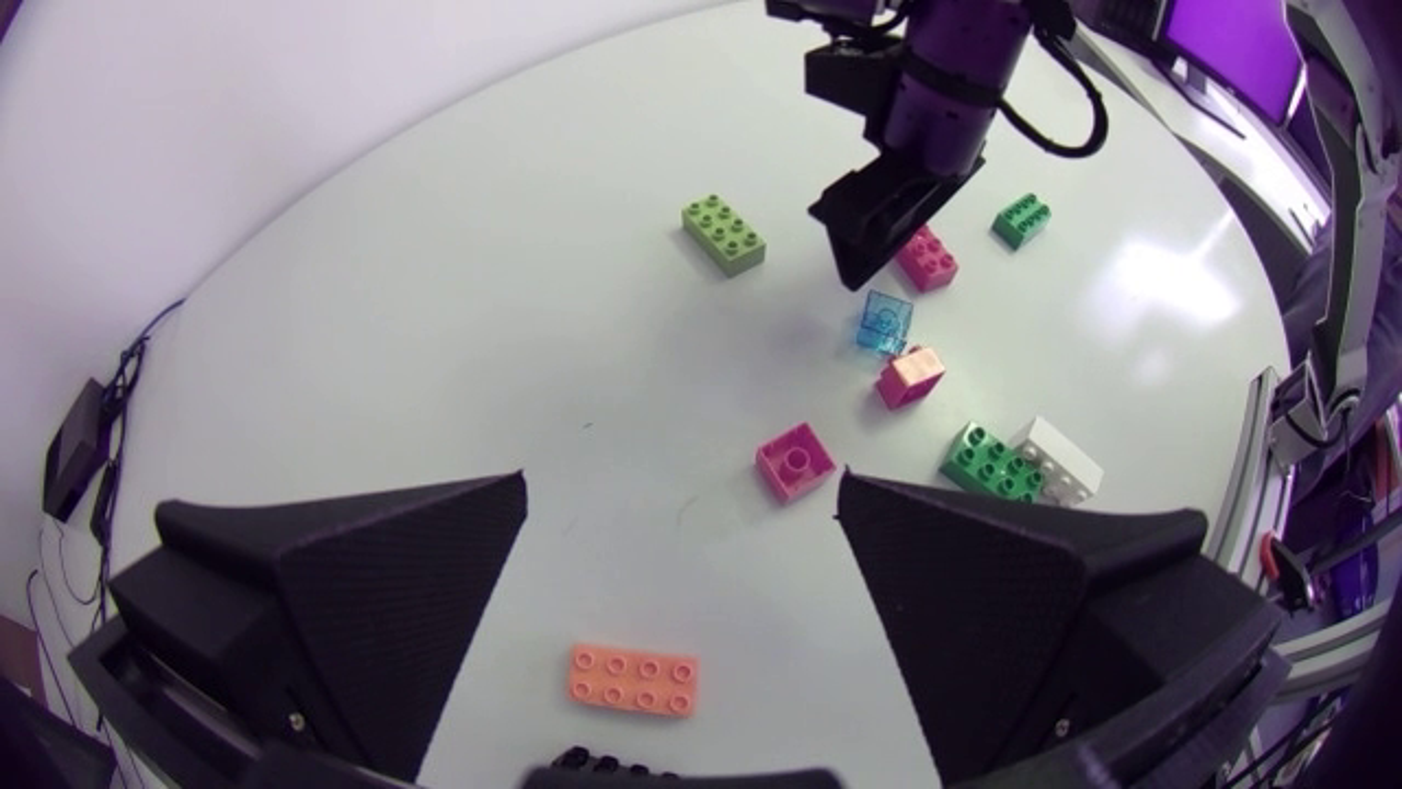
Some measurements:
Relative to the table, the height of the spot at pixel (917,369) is 3.1 centimetres.
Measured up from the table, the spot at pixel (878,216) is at 10.8 centimetres.
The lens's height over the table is 27.1 centimetres.
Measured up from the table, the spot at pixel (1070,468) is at 3.1 centimetres.
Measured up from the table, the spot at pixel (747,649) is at 0.0 centimetres.
